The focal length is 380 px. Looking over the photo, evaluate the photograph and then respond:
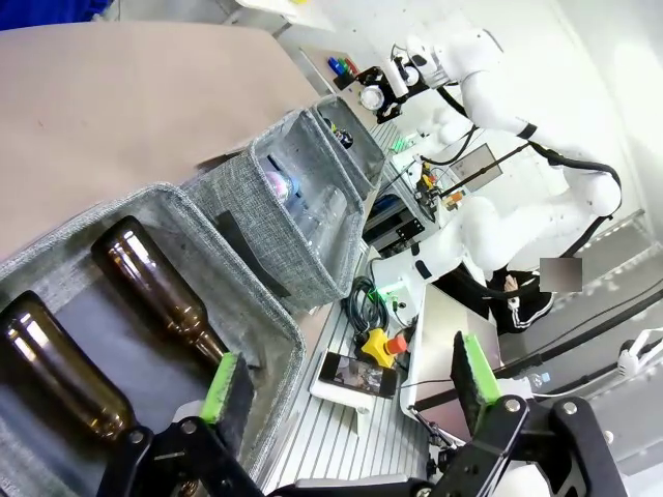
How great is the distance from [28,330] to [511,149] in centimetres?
331.4

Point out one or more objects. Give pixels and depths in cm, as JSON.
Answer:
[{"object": "brown bottles", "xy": [155, 294], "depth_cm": 28.6}]

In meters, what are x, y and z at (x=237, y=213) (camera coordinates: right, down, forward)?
(-0.102, -0.044, 0.398)

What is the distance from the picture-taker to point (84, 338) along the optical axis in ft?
0.844

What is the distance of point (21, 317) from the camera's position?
0.599 feet

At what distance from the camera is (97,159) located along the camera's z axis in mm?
347

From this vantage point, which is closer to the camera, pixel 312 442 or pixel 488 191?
pixel 312 442

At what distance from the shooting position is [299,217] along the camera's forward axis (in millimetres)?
619

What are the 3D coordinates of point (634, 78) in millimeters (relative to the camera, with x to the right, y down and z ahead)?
(2242, -1307, 1890)

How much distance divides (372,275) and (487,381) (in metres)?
0.923

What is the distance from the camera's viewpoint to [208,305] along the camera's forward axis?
377 mm

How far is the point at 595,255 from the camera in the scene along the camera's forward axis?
2.995m

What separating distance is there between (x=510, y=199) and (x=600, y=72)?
1.451 metres

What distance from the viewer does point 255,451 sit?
0.267 m

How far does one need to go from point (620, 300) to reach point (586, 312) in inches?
12.83

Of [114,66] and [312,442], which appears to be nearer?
[114,66]

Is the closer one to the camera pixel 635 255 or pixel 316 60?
pixel 316 60

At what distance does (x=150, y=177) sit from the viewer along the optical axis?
40.4cm
